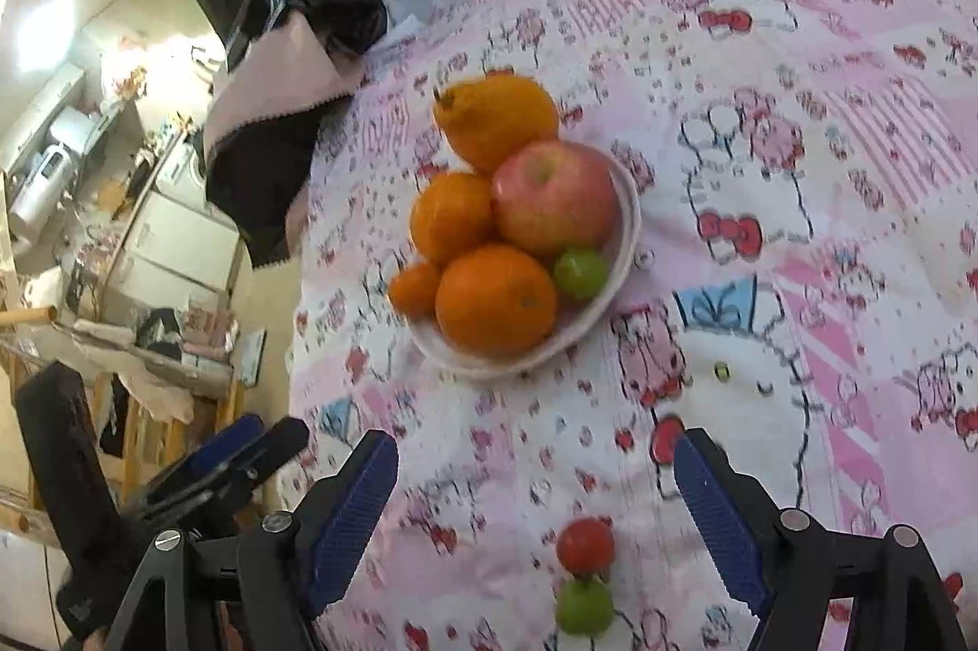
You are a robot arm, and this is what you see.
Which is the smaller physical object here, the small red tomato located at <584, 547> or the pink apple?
the small red tomato
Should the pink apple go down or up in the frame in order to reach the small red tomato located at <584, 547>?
down
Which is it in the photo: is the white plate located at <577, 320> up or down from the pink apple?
down
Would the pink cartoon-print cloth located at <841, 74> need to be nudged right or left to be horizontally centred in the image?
left
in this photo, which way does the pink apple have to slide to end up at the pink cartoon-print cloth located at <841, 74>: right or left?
right
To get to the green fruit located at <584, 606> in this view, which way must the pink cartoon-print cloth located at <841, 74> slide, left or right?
left
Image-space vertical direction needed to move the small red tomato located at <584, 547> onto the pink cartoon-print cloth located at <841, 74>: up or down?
up
